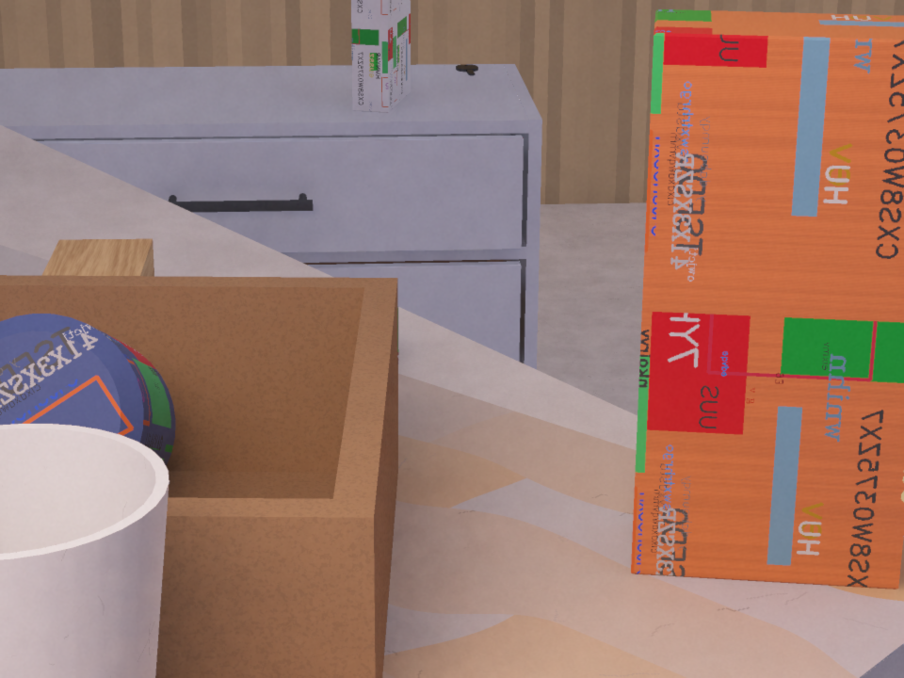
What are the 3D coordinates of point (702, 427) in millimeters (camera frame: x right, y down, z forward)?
(80, 29, 610)

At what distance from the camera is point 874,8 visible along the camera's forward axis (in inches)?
155.65

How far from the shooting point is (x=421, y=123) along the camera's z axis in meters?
1.892

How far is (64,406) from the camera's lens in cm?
57.3

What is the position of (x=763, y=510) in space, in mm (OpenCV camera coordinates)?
(101, 56, 617)

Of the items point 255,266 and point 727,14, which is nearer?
point 727,14

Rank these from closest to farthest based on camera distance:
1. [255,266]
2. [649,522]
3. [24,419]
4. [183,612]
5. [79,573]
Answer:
[79,573], [183,612], [24,419], [649,522], [255,266]

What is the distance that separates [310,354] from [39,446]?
0.711ft

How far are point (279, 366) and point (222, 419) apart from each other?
0.097ft

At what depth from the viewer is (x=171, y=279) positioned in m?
0.683

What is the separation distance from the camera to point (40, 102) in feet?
6.431

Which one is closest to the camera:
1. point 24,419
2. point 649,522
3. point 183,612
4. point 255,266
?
point 183,612

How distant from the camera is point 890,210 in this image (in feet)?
1.896

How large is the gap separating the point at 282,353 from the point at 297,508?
0.610 feet

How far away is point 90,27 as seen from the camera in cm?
385.1

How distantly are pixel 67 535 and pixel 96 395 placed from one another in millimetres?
100

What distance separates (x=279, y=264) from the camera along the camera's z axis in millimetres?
945

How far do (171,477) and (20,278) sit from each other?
91mm

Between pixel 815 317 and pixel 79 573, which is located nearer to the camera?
pixel 79 573

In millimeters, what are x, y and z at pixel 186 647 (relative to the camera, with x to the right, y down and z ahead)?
(-72, 83, 511)

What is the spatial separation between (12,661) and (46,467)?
0.070 metres

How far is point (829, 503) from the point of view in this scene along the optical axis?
61.3 cm
